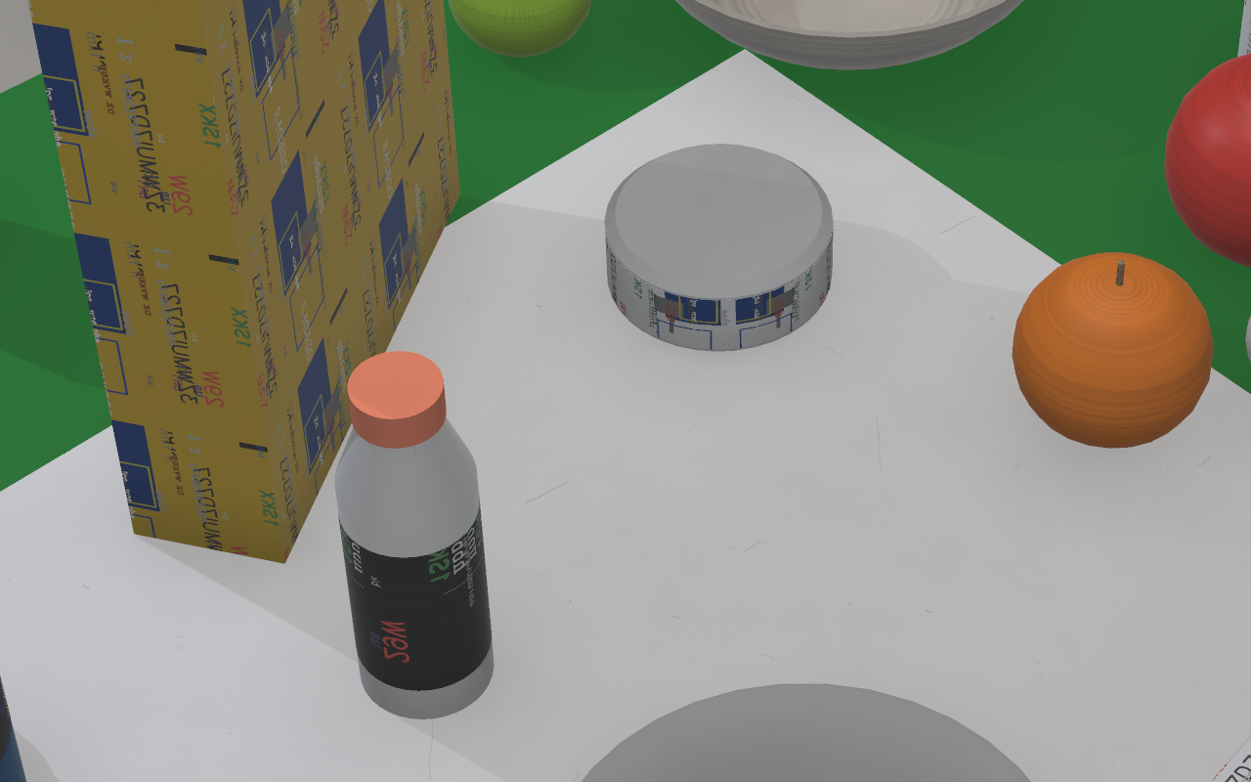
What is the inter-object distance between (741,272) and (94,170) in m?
0.266

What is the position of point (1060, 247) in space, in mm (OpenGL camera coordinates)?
(166, 55, -1273)

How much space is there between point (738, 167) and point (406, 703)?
26.4 centimetres

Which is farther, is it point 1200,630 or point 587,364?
point 587,364

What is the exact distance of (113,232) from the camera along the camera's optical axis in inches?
42.28

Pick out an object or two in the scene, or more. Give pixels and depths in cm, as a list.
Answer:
- can (718, 247): 122.7 cm

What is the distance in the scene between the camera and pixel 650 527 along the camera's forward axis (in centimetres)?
117.8

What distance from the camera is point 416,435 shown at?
40.78 inches

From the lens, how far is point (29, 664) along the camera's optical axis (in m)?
1.142

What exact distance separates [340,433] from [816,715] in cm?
21.8

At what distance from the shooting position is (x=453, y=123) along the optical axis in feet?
4.193

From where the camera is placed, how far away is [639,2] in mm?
1386

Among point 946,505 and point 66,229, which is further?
point 66,229

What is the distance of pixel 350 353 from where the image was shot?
3.939 ft

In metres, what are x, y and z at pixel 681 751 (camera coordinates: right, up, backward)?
(0.018, -0.117, -1.089)

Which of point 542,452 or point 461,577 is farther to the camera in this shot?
point 542,452

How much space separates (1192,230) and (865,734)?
0.264 metres

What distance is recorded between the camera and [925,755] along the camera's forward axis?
1086mm
